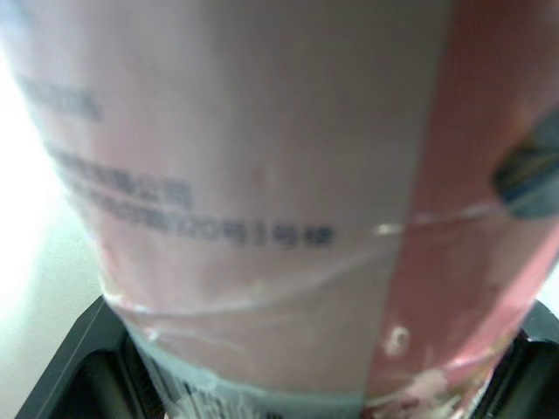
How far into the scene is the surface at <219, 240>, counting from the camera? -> Depth: 7 centimeters.
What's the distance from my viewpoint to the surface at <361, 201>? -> Looks like 6 centimeters.
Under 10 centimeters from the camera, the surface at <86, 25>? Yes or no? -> Yes
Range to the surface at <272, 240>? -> 6 centimeters.
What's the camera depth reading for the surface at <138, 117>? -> Its depth is about 7 centimeters.
